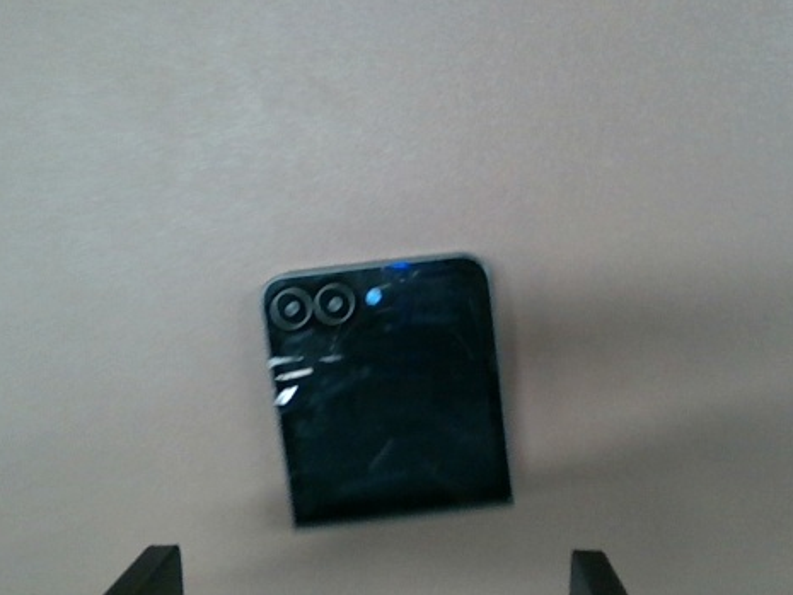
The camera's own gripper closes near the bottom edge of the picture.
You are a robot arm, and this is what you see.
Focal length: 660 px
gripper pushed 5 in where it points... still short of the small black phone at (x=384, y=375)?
Nope
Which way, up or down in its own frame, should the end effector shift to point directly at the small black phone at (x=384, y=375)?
Up
